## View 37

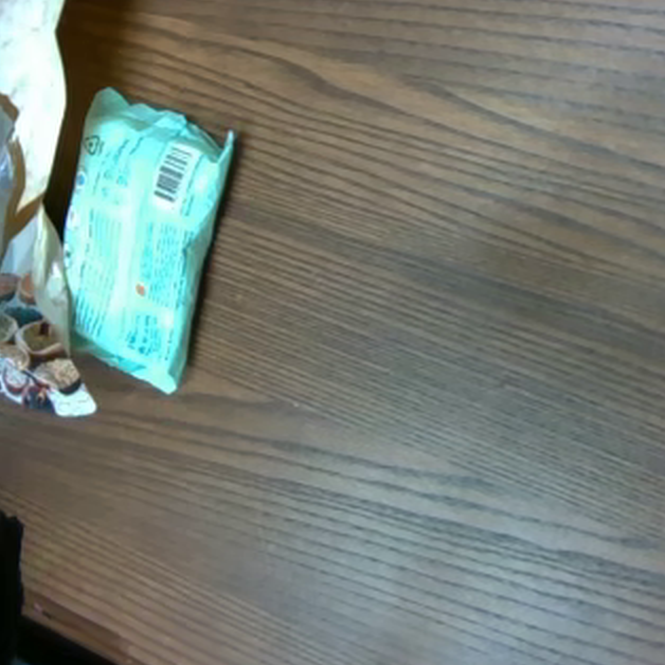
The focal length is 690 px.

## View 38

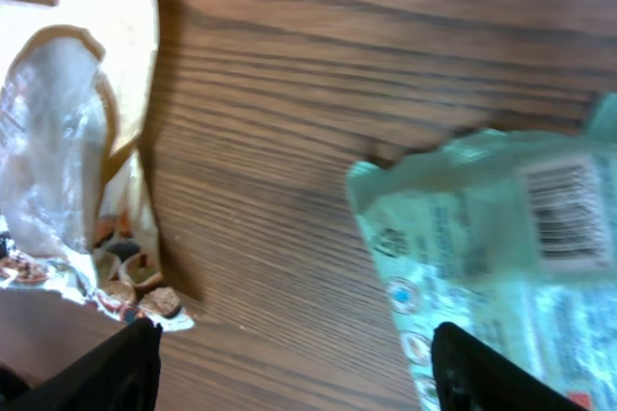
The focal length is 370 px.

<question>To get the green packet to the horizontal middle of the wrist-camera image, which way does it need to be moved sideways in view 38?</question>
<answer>left</answer>
